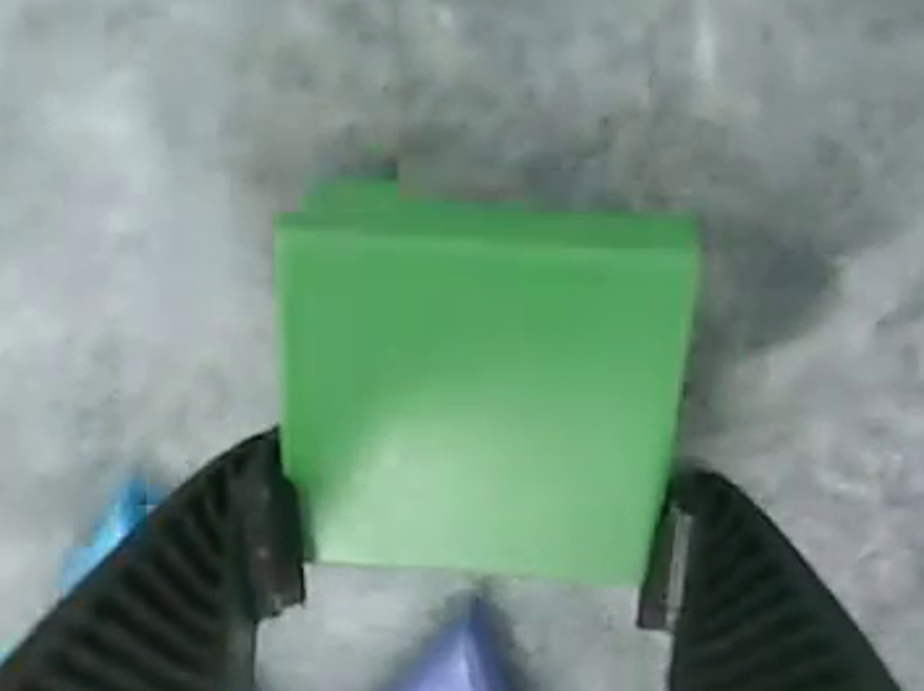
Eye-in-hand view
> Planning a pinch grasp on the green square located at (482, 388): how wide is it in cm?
3.8 centimetres
